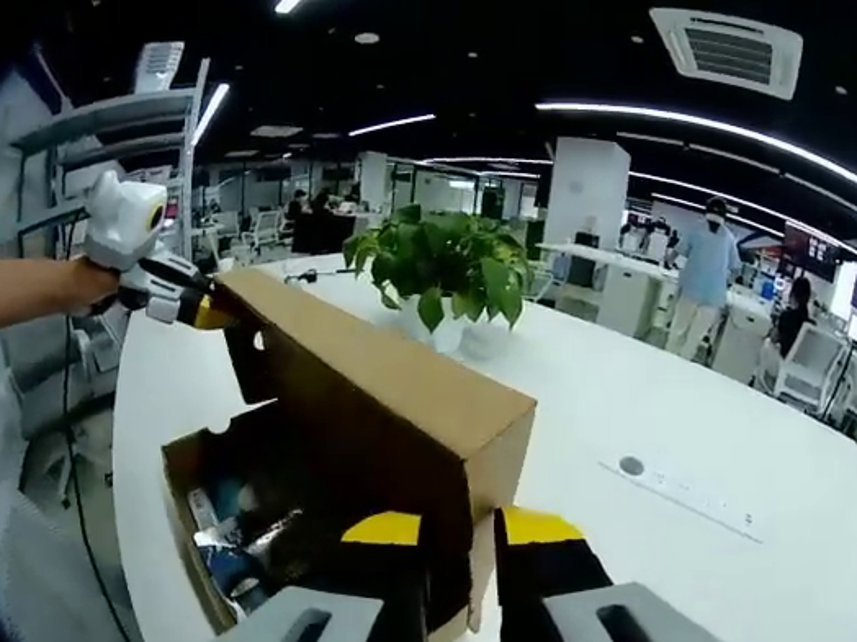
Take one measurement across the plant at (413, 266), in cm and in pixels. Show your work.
Physical span: about 34.8 cm
Edge pixels: (346, 256), (523, 284)
Span in the image = sqrt((523 - 346)^2 + (284 - 256)^2) = 179 px
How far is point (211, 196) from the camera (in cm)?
439.4
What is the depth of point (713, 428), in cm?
52.8
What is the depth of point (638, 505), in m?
0.366
